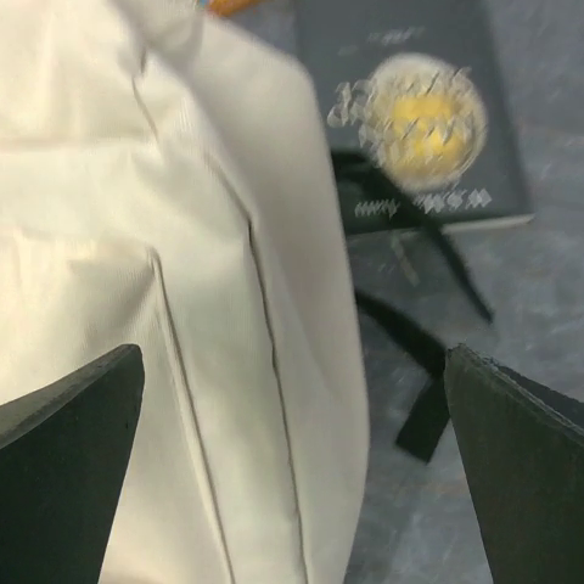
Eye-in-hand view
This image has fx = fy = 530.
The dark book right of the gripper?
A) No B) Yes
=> B)
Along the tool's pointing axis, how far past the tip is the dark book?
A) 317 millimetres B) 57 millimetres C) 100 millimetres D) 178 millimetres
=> A)
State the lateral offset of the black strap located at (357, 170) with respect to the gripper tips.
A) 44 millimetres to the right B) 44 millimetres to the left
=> A)
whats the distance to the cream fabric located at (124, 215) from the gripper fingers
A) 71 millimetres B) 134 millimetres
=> A)
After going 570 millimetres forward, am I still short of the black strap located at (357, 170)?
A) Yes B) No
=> B)
